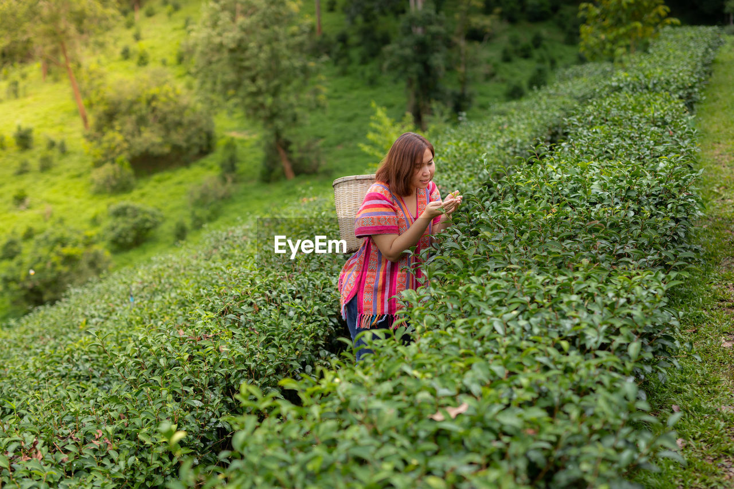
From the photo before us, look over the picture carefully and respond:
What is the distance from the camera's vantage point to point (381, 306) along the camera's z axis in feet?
8.81

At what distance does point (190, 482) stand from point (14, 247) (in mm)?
21316

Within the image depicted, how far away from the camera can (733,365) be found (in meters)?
2.74

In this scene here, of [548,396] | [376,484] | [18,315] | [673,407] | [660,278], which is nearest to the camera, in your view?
[376,484]

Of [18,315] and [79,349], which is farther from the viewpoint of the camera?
[18,315]

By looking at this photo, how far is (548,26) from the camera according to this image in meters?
29.4

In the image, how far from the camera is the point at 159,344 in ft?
10.4

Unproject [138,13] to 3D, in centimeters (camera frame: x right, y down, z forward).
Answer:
(-1733, -1753, 3597)

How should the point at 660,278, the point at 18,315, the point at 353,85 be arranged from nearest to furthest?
1. the point at 660,278
2. the point at 18,315
3. the point at 353,85

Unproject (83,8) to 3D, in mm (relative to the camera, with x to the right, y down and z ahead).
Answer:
(-13985, -11623, 23391)

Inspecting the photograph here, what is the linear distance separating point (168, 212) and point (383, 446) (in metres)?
21.1

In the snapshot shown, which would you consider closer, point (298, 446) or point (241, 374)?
point (298, 446)

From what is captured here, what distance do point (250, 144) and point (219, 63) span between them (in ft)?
20.1

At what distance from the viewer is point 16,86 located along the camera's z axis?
1126 inches

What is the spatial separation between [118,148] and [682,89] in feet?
77.6

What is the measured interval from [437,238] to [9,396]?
3700 mm

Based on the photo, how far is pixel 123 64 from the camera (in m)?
29.7

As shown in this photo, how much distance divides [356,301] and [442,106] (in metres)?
18.1

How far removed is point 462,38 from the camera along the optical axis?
24.7m

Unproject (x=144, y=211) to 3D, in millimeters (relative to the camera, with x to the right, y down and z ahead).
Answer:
(-9114, -1341, 19453)

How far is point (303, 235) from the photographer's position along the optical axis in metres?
4.71

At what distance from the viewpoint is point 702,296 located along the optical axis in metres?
3.39

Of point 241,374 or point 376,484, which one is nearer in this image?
point 376,484
